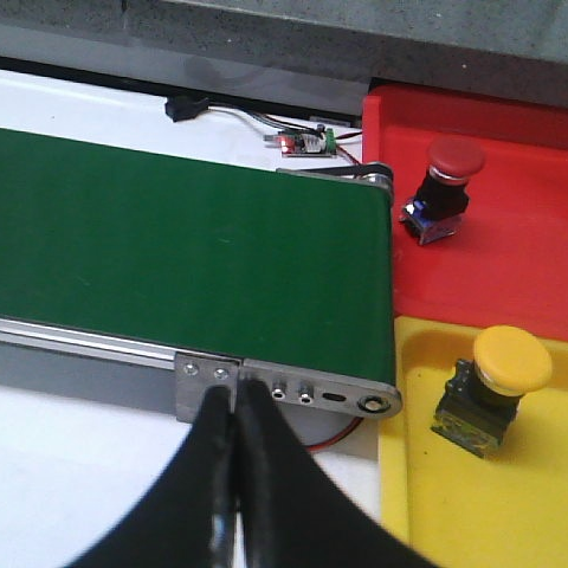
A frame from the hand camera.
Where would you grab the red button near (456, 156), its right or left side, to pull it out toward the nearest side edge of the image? right
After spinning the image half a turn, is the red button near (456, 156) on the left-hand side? yes
